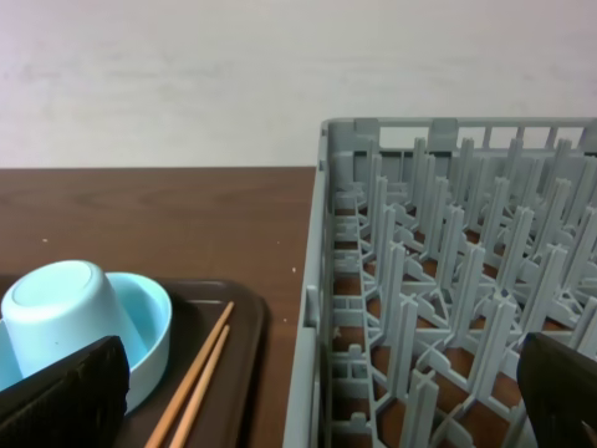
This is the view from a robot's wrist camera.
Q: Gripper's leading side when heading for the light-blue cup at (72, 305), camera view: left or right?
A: left
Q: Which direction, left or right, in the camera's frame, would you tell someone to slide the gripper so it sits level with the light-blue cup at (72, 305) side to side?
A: left
